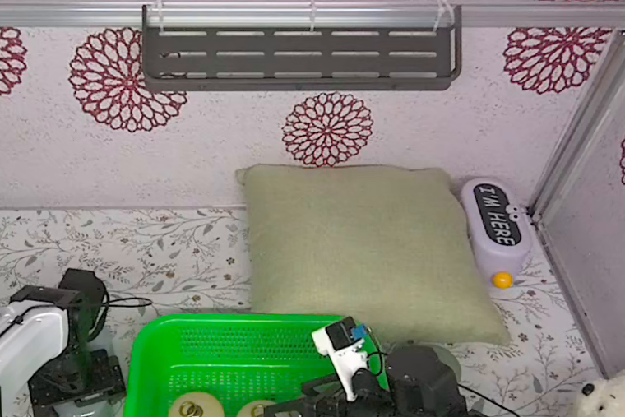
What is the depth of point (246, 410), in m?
0.87
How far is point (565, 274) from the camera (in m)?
1.21
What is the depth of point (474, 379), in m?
1.00
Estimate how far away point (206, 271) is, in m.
1.15
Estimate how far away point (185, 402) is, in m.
0.86
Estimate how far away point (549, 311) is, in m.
1.09
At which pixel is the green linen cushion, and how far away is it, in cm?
(385, 244), 100.9 cm
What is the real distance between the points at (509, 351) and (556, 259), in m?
0.32
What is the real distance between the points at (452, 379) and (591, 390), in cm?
28.9
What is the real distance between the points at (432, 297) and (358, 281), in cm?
11.9
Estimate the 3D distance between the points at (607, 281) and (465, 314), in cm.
33.6
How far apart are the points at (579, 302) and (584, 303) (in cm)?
0.9
